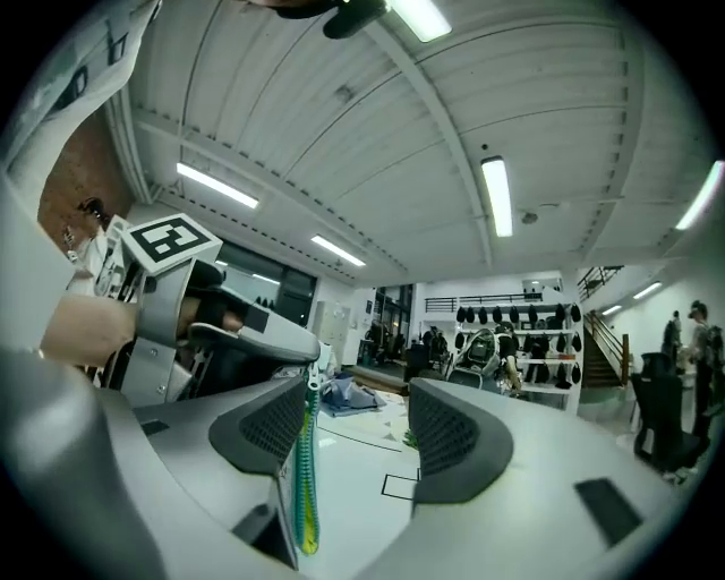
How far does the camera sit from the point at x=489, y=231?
7.0 feet
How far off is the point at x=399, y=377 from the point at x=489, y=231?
11.6 feet
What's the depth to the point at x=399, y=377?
12.5 feet
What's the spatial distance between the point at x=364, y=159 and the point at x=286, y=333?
6.8 feet
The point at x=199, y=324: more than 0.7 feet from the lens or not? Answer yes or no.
No
